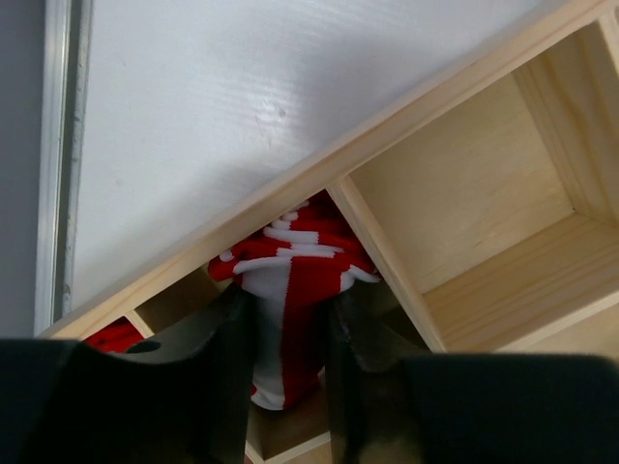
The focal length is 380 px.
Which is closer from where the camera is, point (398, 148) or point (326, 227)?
point (326, 227)

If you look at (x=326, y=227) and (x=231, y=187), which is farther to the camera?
(x=231, y=187)

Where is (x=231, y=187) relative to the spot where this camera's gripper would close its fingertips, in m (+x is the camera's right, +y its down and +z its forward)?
(-0.026, -0.037, 0.008)

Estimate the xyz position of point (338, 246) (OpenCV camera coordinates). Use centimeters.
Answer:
(0.9, 0.4, 10.8)

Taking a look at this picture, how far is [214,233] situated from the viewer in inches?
4.11

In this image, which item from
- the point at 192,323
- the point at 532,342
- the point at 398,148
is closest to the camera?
the point at 192,323

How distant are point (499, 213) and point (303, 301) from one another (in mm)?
93

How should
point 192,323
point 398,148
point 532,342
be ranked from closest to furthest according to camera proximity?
point 192,323 → point 532,342 → point 398,148

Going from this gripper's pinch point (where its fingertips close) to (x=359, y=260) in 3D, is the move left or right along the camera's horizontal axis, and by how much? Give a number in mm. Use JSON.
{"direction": "right", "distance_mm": 21}

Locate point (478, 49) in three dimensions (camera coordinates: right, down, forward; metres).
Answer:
(0.062, -0.067, 0.137)

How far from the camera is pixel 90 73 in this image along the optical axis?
14.7cm

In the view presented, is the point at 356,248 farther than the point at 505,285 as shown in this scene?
No

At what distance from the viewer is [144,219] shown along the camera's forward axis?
6.42 inches

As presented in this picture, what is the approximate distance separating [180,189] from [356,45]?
0.295 ft

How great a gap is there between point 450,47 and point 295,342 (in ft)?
0.387

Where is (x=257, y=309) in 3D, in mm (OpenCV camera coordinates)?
(-16, 23, 118)

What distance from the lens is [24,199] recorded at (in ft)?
0.605

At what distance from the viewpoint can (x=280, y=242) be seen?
0.107 meters

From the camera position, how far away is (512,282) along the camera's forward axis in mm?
143

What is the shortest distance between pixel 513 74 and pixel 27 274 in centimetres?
24.1

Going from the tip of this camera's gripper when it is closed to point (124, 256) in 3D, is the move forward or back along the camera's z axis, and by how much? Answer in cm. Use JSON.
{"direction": "forward", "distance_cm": 1.9}

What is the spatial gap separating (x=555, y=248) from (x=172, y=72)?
162 mm

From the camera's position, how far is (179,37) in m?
0.141

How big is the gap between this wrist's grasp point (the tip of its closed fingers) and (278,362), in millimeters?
37

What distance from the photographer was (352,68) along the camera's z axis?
14.1 cm

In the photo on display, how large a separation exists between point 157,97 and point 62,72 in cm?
5.5

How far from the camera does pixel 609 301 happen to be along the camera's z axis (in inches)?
4.71
